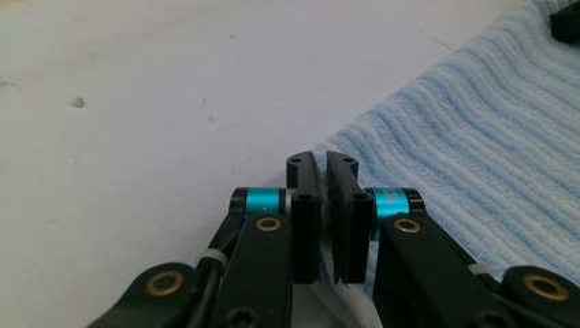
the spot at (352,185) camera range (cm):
8.2
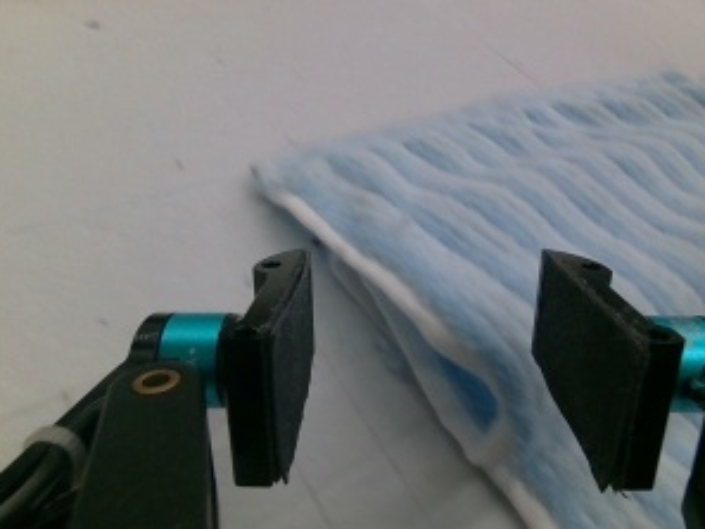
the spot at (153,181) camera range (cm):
17.3
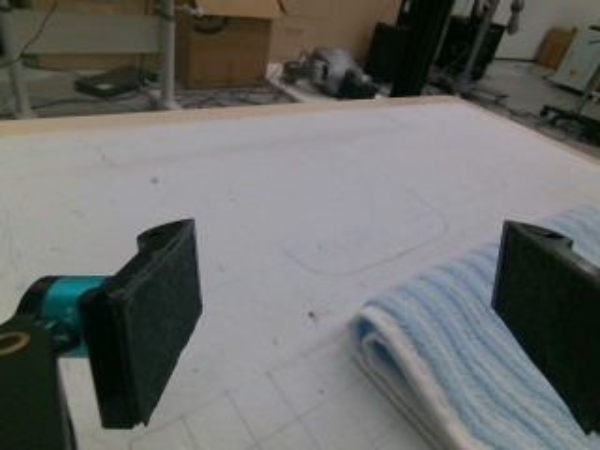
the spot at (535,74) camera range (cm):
415.2
